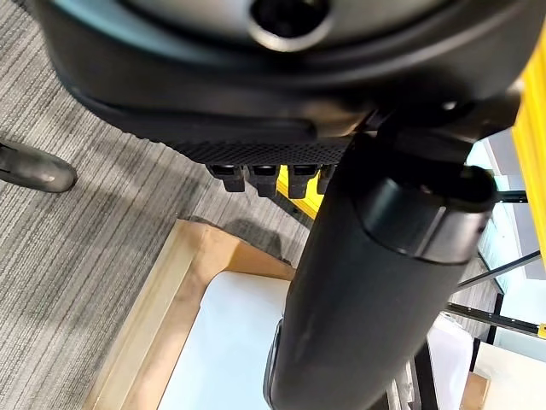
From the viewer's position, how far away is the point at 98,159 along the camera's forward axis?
47.9 centimetres

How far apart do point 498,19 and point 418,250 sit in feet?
0.12

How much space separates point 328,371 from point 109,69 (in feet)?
0.28

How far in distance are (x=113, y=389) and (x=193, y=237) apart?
27.1 centimetres

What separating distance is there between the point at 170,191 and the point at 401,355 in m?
0.57

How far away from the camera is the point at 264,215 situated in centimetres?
72.0

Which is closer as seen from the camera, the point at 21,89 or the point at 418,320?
the point at 418,320

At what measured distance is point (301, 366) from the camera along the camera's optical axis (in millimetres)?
74

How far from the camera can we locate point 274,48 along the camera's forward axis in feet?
0.14

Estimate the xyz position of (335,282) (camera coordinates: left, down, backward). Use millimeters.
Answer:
(-12, 16, -60)

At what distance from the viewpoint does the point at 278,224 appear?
2.475 feet

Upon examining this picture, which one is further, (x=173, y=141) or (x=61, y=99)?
(x=61, y=99)

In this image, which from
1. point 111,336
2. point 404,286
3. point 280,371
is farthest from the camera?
point 111,336

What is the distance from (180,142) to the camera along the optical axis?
6.9cm

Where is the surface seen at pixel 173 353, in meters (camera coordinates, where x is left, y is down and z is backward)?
(0.181, 0.222, -0.416)

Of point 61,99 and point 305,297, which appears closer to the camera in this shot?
point 305,297

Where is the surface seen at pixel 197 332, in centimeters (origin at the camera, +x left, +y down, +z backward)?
(14.0, 18.5, -40.8)

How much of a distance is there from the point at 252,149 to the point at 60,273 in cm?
55.3

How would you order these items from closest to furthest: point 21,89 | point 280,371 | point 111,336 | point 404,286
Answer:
point 404,286, point 280,371, point 21,89, point 111,336

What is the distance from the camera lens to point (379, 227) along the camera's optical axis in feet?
0.17

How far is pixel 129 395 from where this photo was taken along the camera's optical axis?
0.39 m

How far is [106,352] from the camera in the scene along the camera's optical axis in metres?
0.50

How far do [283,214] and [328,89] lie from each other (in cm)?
71.9
